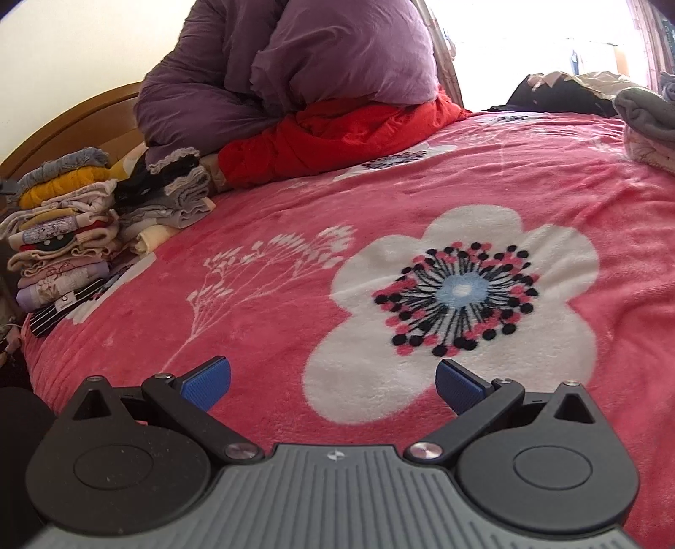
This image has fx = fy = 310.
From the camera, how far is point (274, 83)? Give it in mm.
558
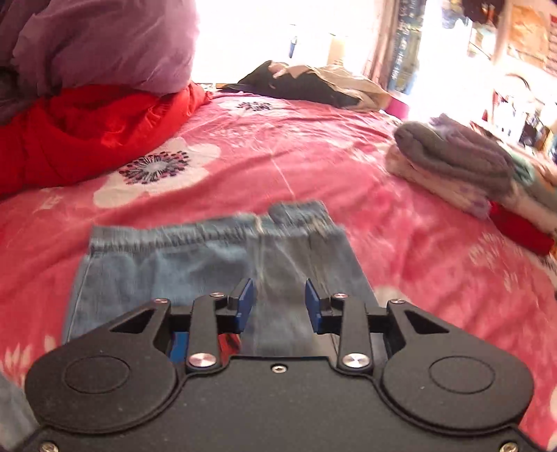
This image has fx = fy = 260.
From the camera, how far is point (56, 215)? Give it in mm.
249
